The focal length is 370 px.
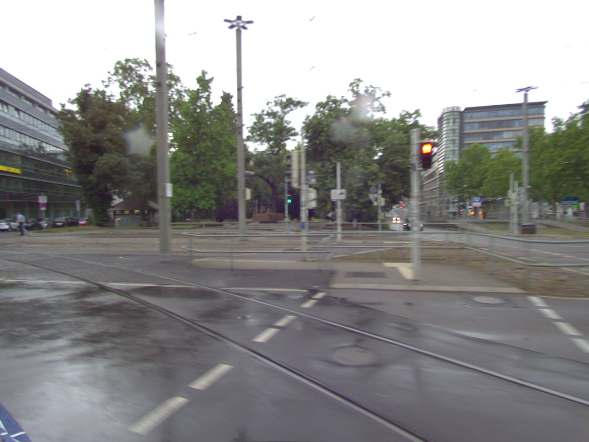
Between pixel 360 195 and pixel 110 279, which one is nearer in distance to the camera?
pixel 110 279

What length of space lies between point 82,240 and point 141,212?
23.4 m

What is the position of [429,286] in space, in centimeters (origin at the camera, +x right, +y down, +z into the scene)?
(270, 128, 752)

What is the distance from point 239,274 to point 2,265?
9.05 meters

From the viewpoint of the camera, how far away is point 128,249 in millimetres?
18256

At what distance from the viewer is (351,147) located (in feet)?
131

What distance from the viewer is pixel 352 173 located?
32731 mm

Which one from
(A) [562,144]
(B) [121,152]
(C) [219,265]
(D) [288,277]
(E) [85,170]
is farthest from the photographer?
(A) [562,144]

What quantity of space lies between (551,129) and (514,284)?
6405cm

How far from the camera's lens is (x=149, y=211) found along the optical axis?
164 ft

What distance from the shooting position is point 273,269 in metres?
10.4

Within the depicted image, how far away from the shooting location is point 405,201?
117ft

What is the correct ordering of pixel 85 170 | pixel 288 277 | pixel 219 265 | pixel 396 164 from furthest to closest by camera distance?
pixel 85 170 → pixel 396 164 → pixel 219 265 → pixel 288 277

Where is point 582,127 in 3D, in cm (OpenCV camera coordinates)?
(3459, -1093, 4567)

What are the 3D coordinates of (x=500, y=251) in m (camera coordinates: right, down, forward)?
(8.69, 1.24, 15.91)

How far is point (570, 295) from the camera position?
684 cm

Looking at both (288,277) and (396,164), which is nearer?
(288,277)

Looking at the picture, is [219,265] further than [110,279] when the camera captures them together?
Yes

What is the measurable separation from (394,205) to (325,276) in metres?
32.0

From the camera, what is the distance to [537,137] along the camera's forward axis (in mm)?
55455

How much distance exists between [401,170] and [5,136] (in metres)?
49.4

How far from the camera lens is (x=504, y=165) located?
238ft

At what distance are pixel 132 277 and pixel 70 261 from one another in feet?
18.0
